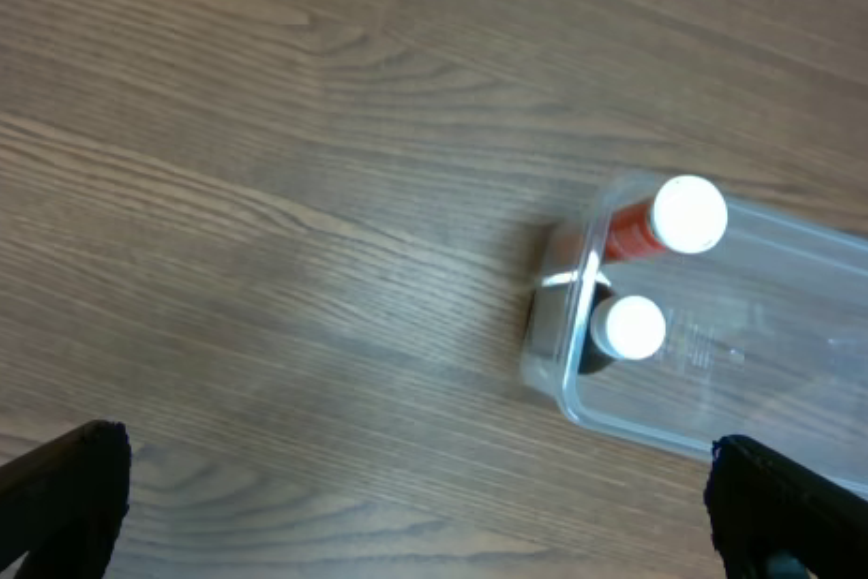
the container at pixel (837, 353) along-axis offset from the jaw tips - 11 inches
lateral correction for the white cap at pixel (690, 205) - right
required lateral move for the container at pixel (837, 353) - right
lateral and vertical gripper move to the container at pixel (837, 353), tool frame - 12 inches to the right, 7 inches down
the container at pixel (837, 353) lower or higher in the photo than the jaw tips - higher
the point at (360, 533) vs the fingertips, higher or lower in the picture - lower
